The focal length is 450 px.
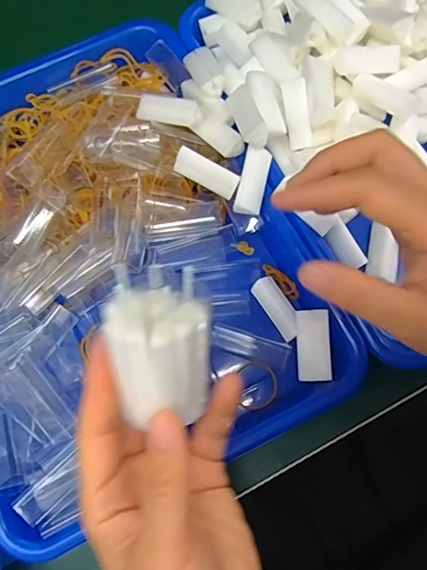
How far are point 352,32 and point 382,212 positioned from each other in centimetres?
18.9

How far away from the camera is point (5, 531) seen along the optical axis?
0.863ft

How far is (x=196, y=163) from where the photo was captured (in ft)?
1.01

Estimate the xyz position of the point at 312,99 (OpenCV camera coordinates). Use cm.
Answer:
(6.9, -12.8, 31.5)

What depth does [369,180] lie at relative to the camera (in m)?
0.20

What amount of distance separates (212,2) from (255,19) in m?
0.04

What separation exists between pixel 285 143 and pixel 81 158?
14.7cm

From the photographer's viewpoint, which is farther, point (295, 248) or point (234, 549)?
point (295, 248)

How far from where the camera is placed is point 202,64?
0.33 meters

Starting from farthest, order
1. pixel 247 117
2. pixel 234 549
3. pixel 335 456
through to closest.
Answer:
pixel 335 456 → pixel 247 117 → pixel 234 549

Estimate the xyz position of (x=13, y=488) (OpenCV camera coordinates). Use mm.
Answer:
(-121, 123, 276)

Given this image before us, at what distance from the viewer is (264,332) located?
0.31m

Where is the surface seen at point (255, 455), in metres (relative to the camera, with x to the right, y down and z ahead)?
(0.029, 0.117, 0.312)

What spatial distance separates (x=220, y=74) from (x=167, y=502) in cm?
27.2

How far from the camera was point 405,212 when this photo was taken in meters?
0.20

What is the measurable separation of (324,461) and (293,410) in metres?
0.10

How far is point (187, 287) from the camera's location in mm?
321

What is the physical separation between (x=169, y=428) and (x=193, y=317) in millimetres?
47

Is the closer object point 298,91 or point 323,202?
point 323,202

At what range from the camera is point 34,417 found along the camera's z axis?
11.81 inches

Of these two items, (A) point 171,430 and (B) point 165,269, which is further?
(B) point 165,269

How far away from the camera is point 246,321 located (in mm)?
315

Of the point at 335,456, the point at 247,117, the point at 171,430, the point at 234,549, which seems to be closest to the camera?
the point at 171,430
